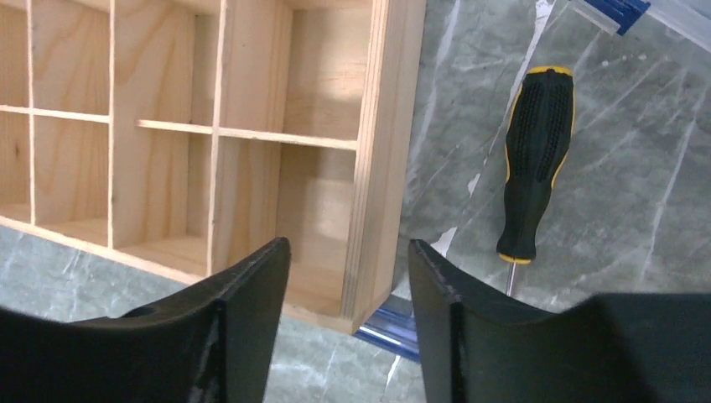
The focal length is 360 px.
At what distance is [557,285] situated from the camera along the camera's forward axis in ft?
0.560

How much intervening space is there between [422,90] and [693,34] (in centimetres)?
10.9

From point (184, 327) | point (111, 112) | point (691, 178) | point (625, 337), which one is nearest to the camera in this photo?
point (625, 337)

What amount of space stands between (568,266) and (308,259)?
0.138 meters

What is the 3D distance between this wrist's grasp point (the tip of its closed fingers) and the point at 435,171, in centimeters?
6.7

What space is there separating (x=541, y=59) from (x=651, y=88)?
4.5cm

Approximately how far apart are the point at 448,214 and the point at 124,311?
27.1cm

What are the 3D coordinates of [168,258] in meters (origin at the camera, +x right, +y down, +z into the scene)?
(-0.110, 0.033, 0.207)

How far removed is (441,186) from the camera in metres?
0.187

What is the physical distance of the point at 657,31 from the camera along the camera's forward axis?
145 millimetres

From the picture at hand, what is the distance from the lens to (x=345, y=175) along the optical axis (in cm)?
20.5

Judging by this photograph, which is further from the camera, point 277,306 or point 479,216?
point 479,216

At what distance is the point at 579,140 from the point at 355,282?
0.118m

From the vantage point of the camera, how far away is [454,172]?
18.4cm

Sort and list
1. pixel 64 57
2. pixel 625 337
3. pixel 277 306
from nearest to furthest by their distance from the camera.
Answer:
pixel 625 337, pixel 277 306, pixel 64 57

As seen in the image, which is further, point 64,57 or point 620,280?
point 64,57

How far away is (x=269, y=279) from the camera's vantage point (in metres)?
0.117

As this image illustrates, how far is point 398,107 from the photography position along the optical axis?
0.166 metres

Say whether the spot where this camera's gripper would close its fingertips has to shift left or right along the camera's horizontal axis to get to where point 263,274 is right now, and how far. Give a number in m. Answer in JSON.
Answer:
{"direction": "left", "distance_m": 0.024}

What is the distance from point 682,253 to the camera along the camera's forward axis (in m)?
0.152

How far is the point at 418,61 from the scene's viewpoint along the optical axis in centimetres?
18.4

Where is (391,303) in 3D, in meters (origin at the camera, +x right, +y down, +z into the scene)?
(0.016, 0.058, 0.203)

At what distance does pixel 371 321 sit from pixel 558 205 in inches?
4.28

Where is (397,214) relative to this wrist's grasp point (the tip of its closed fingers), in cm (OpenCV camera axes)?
(2.4, -1.1, 3.9)

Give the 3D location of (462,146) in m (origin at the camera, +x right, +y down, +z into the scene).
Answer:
(0.050, -0.027, 0.182)

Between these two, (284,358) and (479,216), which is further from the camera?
(284,358)

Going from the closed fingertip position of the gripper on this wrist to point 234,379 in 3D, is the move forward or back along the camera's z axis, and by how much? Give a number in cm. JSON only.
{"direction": "back", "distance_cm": 6.4}
